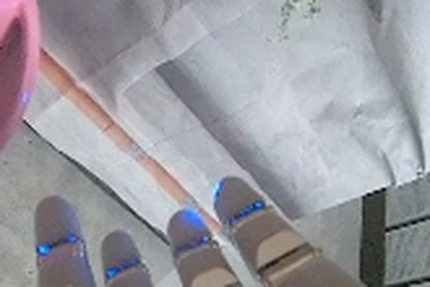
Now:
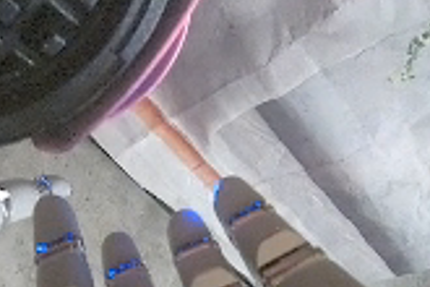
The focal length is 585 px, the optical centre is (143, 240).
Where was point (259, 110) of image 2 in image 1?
[158, 71]
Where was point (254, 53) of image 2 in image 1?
[149, 18]
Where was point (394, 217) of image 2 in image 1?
[283, 166]
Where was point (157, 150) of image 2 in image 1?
[69, 113]
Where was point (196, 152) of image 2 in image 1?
[106, 114]
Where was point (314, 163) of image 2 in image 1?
[210, 118]
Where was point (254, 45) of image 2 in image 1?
[149, 10]
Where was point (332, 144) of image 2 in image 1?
[224, 101]
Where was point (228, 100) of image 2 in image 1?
[130, 63]
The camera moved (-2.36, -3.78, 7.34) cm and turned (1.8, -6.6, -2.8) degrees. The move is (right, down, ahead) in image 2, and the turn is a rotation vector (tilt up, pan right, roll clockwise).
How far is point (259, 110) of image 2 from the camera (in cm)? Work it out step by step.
Match in image 1: (158, 71)
Lens distortion: small, but non-square pixels can throw off triangulation
Estimated depth ≈ 78.6 cm
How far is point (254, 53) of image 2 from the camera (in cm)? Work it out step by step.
Match in image 1: (149, 18)
Lens distortion: small, but non-square pixels can throw off triangulation
Estimated depth ≈ 71.4 cm
